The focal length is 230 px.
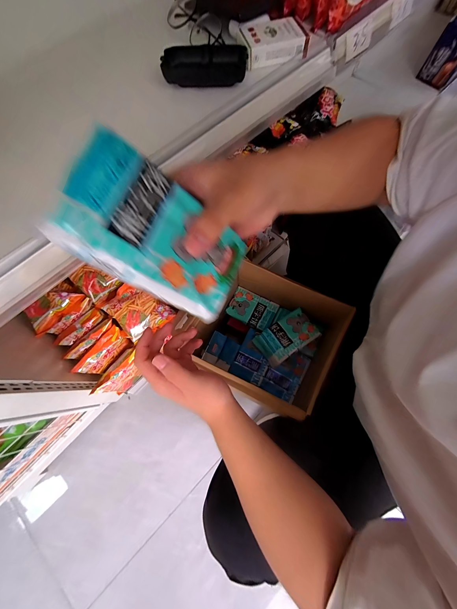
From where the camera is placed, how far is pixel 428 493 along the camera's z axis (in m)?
0.215

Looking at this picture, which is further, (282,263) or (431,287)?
(282,263)

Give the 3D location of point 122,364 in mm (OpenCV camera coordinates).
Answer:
(-257, 146, 570)

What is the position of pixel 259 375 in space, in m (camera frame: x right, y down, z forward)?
(0.078, 0.176, 0.582)

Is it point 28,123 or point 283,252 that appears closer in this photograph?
point 28,123

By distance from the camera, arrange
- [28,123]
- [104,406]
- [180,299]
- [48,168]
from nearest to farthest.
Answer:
[180,299]
[28,123]
[48,168]
[104,406]

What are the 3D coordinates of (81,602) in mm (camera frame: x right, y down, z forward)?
(-380, 771, 607)

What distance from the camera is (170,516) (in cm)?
67.0

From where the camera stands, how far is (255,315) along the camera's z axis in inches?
24.97

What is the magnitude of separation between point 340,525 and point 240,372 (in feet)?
1.103

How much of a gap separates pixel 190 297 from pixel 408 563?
30.4 centimetres

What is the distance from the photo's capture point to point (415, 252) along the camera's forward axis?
289 millimetres

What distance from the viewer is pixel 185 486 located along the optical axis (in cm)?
69.7

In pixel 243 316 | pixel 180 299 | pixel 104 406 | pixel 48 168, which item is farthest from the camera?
pixel 104 406

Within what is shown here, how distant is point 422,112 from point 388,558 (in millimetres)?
469

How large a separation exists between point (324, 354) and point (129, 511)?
0.715 metres

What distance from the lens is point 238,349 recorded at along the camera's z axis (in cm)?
60.7

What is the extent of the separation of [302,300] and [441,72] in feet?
3.946

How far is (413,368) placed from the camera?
0.849 feet

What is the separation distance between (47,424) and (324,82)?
0.871 meters

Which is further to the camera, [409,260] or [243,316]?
[243,316]

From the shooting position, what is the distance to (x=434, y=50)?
95.1 centimetres

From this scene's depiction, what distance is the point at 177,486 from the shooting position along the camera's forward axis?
2.285 feet
